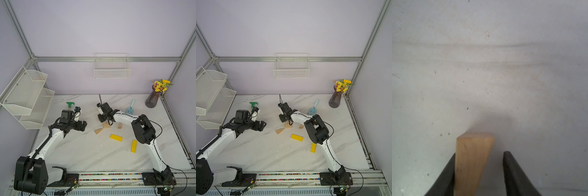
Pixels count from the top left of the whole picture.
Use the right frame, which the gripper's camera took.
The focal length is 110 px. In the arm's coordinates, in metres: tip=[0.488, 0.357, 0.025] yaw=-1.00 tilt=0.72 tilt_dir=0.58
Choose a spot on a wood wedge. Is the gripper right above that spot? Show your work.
Wood wedge: pixel (472, 166)
Where the gripper would land: (482, 159)
Gap right in the image ~ -0.006 m
Gap up in the image ~ 0.002 m
Image right, in the arm's axes = (cos(yaw), sin(yaw)) = (cos(-1.00), sin(-1.00)) = (0.540, -0.841)
Image up, in the arm's axes = (-sin(yaw), cos(yaw)) = (0.841, 0.540)
Move = gap right * image right + gap up * image up = -0.006 * (0.540, -0.841) + 0.002 * (0.841, 0.540) = (-0.002, 0.006) m
Target = tip + move = (0.488, 0.357) + (-0.002, 0.006) = (0.486, 0.363) m
Distance to move = sqrt((-0.002)**2 + 0.006**2) = 0.006 m
Lined up (within 0.02 m)? 0.006 < 0.02, so yes
